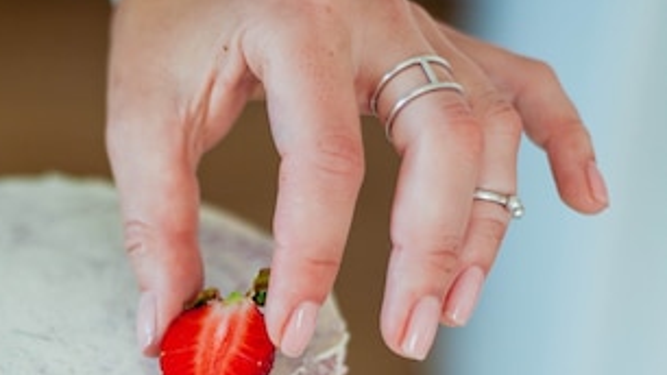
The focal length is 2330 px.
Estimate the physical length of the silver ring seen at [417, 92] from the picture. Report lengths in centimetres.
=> 2.0 cm
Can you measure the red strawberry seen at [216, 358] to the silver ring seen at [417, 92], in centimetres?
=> 7.1 cm
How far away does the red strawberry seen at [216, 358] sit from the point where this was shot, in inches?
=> 19.8 in
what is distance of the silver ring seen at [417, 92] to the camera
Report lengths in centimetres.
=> 50.0 cm
